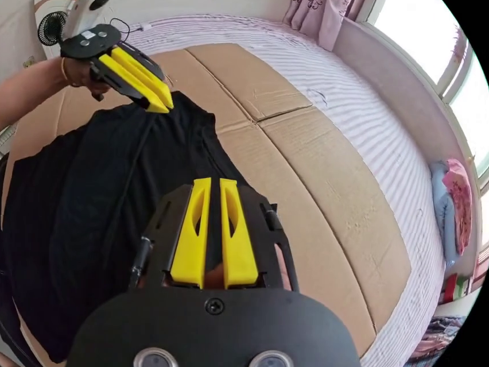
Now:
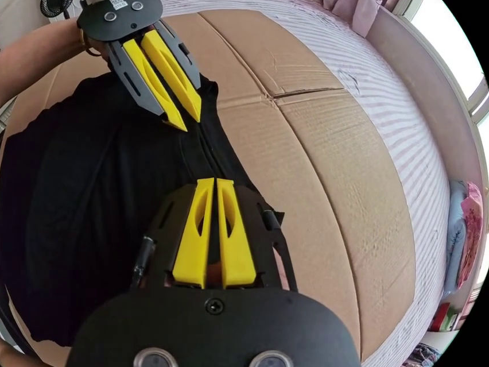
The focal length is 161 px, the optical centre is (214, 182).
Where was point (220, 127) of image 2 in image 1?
[221, 148]
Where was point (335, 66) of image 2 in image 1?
[304, 86]
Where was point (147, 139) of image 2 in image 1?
[165, 160]
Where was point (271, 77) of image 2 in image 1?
[253, 105]
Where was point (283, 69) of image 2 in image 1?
[261, 97]
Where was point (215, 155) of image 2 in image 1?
[221, 169]
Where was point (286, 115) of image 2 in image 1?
[268, 134]
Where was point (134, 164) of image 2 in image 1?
[158, 179]
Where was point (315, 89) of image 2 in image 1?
[288, 110]
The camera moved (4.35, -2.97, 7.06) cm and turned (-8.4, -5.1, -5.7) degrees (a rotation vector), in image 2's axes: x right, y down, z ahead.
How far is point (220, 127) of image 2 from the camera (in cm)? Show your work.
In image 1: (221, 148)
Lens distortion: small
With the camera's turn undone = (221, 148) rotated by (8.4, 5.1, 5.7) degrees = (241, 124)
Disparity in x = 241 - 220 = 21 px
Pixels from centre = 241 - 214 = 27 px
Depth = (focal length * move right - pixels from centre * move ahead) / disparity = (161 * 4.35 - 27 * 7.06) / 21 = (700.35 - 190.62) / 21 = 509.73 / 21 = 24.3 cm
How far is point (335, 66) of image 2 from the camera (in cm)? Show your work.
In image 1: (304, 86)
Lens distortion: too large to triangulate
Estimated depth ~ 39.4 cm
